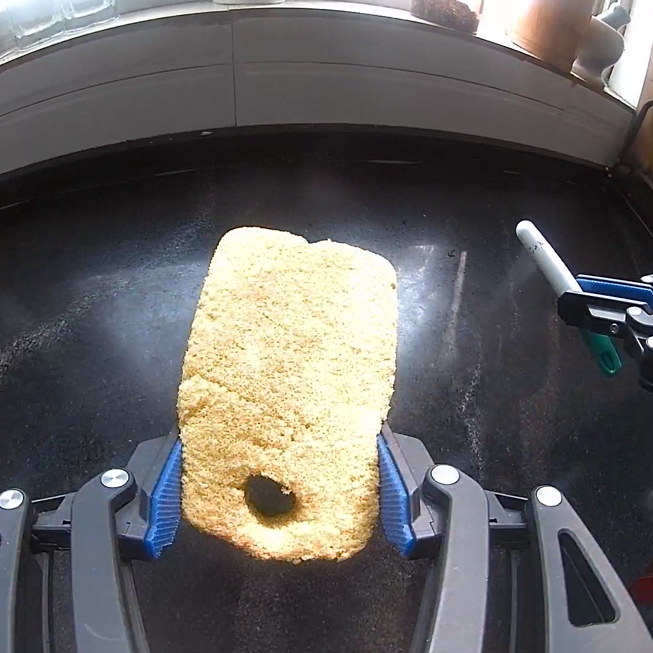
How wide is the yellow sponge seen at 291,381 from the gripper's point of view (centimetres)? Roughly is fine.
Approx. 6 centimetres
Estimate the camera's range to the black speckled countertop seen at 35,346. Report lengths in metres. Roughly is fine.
Approx. 0.25 metres
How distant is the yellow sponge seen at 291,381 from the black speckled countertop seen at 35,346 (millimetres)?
Approx. 249 millimetres
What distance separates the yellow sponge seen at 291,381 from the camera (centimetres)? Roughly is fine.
Approx. 10 centimetres
